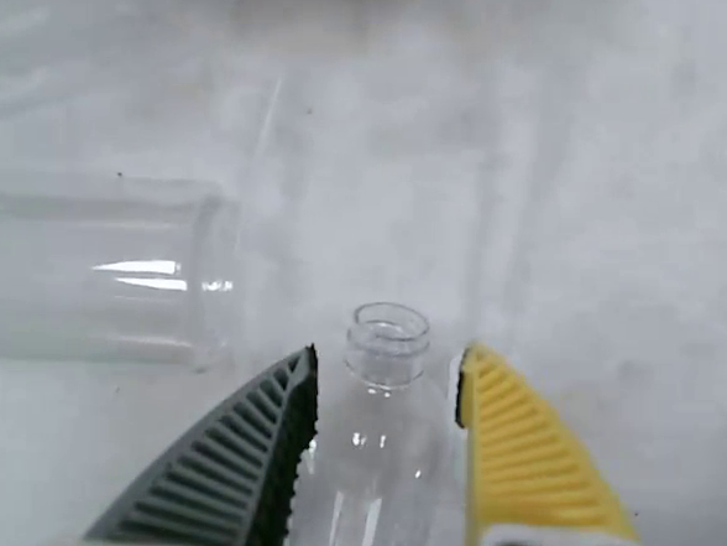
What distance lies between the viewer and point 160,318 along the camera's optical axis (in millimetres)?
160

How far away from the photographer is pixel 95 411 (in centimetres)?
17.2

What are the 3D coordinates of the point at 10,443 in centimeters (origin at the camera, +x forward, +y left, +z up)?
(17.8, 11.3, -5.5)

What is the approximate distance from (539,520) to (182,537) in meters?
0.053

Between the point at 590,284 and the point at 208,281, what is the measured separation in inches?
4.14

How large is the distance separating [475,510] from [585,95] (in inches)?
3.93

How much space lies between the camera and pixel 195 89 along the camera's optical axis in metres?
0.138

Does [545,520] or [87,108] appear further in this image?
[87,108]

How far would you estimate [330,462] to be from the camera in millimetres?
176

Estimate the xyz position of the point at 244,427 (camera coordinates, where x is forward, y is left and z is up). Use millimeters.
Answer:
(106, 23, -29)

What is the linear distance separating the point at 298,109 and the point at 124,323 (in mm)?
80

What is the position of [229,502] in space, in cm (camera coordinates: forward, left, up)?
(8.8, 2.1, -3.6)

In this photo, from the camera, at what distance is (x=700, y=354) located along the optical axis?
158 millimetres

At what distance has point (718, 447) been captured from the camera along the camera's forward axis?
169 mm

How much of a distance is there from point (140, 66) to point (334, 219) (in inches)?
2.36

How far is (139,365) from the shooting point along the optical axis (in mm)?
166

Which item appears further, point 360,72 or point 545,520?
point 360,72

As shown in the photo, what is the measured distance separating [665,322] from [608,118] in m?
0.059

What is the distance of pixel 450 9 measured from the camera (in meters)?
0.131

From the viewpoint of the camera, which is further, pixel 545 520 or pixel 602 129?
pixel 602 129

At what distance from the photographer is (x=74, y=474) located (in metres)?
0.181
